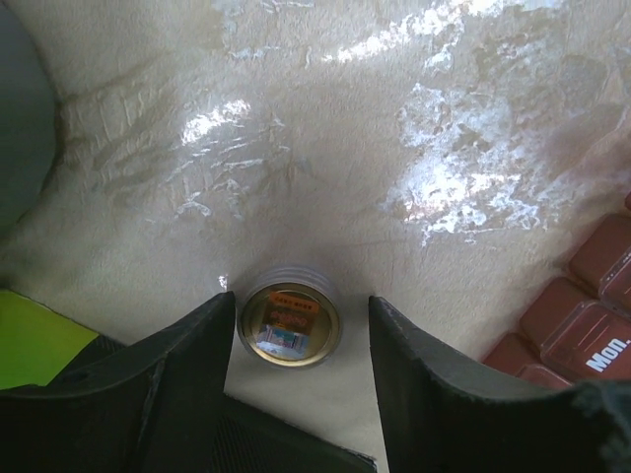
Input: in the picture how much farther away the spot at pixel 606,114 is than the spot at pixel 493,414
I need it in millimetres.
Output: 81 millimeters
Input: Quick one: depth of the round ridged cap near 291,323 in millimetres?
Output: 139 millimeters
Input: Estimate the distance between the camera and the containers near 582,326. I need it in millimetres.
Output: 128 millimeters
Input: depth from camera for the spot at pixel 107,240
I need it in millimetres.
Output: 146 millimeters
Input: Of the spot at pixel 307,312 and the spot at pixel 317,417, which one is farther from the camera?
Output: the spot at pixel 317,417
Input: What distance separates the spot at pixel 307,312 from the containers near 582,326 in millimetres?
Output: 94 millimeters
